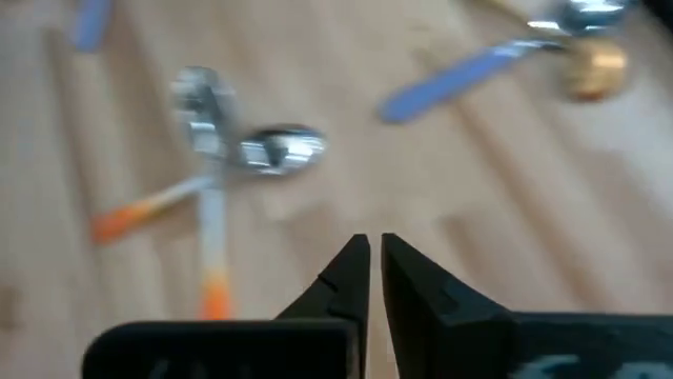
**Less than 0.12 metres from the camera: is that where pixel (x=97, y=274) is?
Options: No | Yes**
No

**Depth reading at pixel (x=98, y=251)?
Options: 0.238 metres | 0.050 metres | 0.109 metres | 0.520 metres**
0.238 metres

**Range to pixel (x=81, y=168)?
Options: 0.257 metres | 0.139 metres**
0.257 metres

**depth check: pixel (x=207, y=39) vs pixel (x=427, y=150), which is farther
Options: pixel (x=427, y=150) | pixel (x=207, y=39)**
pixel (x=207, y=39)

